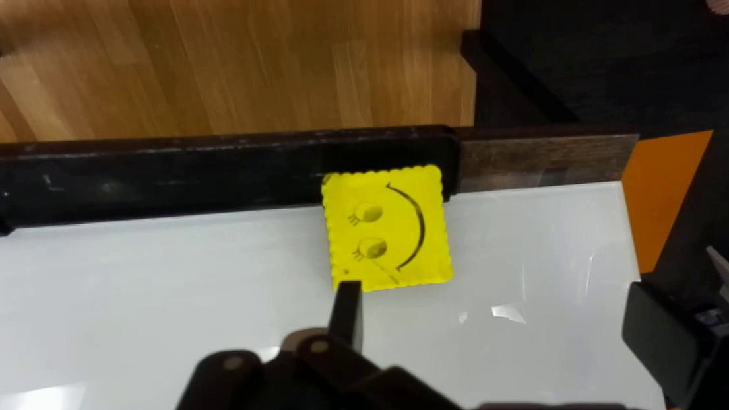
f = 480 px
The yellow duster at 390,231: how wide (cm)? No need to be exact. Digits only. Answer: 5
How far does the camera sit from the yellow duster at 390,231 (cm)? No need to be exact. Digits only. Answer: 20
